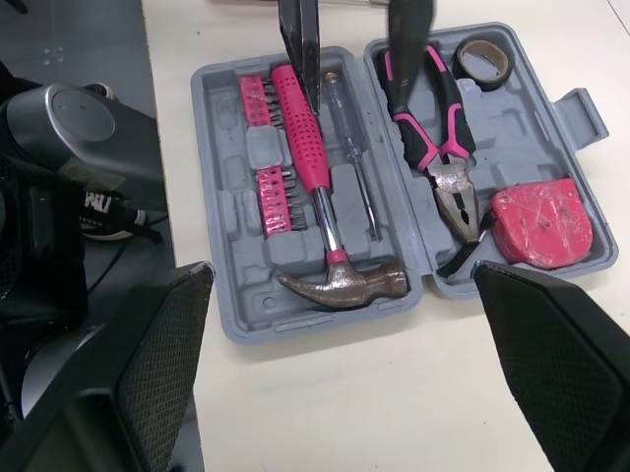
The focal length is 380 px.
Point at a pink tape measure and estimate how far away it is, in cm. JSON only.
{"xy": [539, 224], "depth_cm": 23.6}
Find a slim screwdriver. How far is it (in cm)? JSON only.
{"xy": [351, 158], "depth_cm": 26.0}
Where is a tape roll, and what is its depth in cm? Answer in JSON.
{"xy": [483, 61], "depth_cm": 29.0}
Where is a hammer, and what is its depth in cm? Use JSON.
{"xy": [316, 186], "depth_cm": 24.8}
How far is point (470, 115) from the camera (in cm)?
27.0
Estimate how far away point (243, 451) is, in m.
0.214
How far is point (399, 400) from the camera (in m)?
0.222
